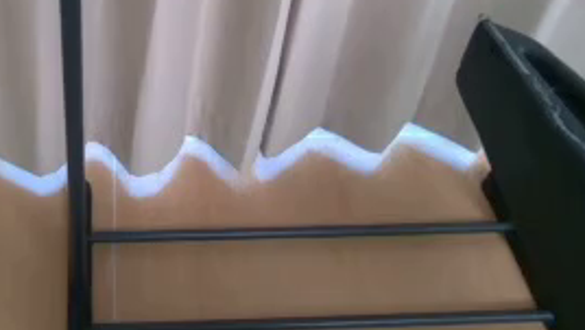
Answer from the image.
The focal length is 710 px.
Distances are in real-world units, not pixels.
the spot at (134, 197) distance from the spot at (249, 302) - 27.4 cm
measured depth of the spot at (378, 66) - 123.8 cm
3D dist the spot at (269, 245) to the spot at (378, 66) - 35.2 cm
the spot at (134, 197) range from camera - 125.8 cm
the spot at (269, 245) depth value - 124.7 cm
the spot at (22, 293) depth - 109.9 cm
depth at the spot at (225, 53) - 114.5 cm
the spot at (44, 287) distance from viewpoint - 111.4 cm
